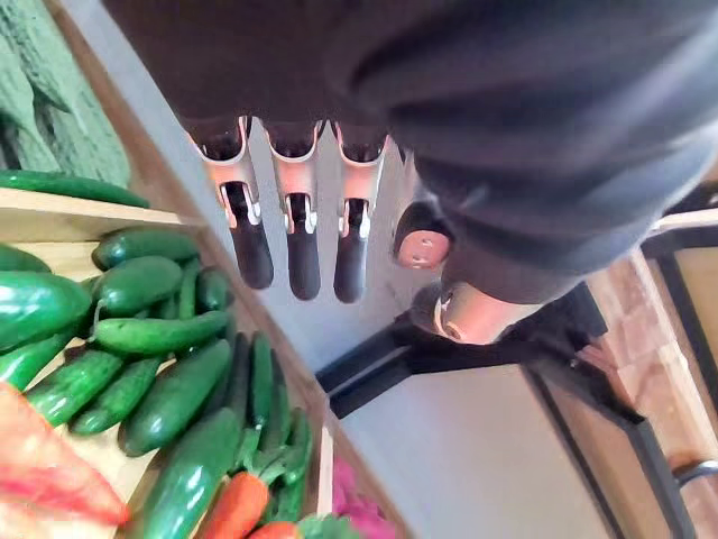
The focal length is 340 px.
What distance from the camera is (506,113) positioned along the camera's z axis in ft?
0.173

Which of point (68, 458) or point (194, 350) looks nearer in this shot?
point (68, 458)

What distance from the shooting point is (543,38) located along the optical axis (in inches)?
1.72

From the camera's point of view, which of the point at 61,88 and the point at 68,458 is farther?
the point at 61,88

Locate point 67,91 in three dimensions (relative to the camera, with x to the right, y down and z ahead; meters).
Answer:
(-0.257, -0.162, 0.286)

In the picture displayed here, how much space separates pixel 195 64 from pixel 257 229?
0.083 m

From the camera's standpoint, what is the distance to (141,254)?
36.6 cm

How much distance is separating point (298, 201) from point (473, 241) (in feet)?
0.258

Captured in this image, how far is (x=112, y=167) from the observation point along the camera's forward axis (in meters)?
0.400

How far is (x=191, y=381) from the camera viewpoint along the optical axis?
30.4cm

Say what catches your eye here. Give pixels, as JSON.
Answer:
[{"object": "cucumbers", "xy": [146, 326]}]

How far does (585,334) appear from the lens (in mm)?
388

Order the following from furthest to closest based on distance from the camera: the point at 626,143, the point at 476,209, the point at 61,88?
the point at 61,88 > the point at 476,209 > the point at 626,143

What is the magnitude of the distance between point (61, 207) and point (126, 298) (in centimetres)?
9.1

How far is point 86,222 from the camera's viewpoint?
307 mm

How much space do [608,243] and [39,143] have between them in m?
0.396

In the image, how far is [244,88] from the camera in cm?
7.0

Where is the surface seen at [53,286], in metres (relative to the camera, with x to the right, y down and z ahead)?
(-0.180, 0.003, 0.193)
